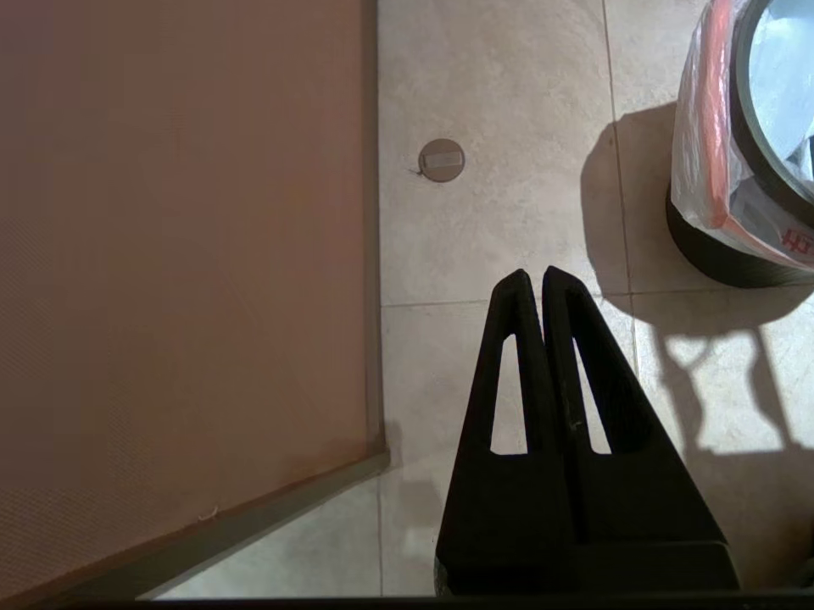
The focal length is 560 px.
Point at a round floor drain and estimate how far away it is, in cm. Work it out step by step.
Location: (440, 155)
Edge pixels: (419, 160), (464, 160)
Size in pixels = 464 - 419 = 45 px
Actual size ~ 5.7 cm
Distance from the camera = focal length * actual size / size in pixels = 560 * 5.7 / 45 = 70.9 cm
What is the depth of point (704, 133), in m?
0.404
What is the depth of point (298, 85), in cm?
47.1
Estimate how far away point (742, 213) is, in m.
0.402
